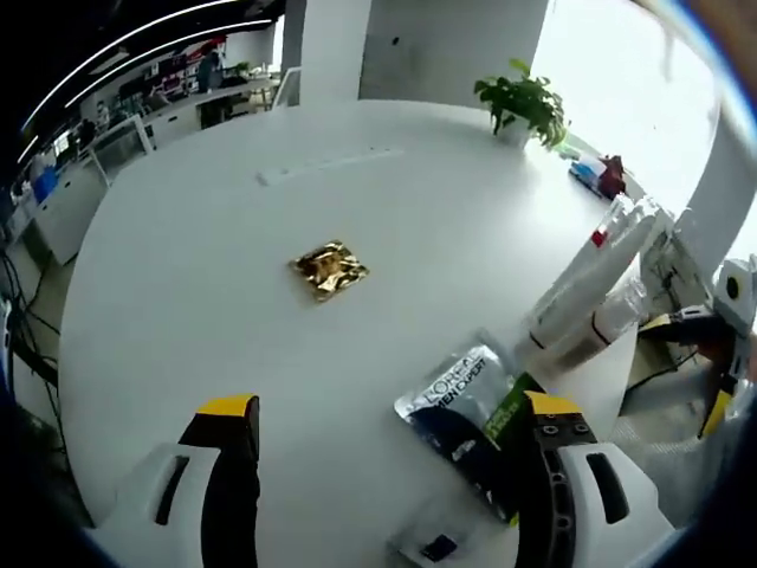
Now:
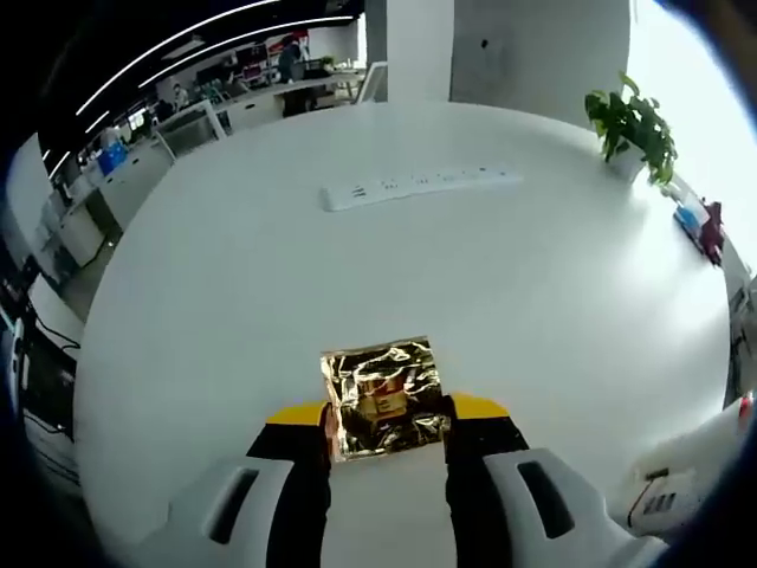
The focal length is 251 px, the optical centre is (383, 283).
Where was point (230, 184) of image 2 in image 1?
[181, 179]
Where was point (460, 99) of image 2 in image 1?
[369, 96]
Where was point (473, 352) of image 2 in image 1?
[374, 244]
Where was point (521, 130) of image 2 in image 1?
[418, 117]
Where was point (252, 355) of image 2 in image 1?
[228, 271]
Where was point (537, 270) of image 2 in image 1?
[417, 202]
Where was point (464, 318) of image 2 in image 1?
[365, 229]
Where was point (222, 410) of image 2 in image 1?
[210, 310]
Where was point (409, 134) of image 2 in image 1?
[321, 129]
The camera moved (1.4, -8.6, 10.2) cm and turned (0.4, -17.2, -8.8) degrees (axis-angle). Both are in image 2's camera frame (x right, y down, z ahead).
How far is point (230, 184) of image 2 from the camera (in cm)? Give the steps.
In image 1: (181, 179)
Lens distortion: too large to triangulate
Depth ~ 34.9 cm
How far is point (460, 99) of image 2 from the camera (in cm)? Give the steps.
In image 1: (369, 96)
Lens distortion: too large to triangulate
Depth ~ 239.4 cm
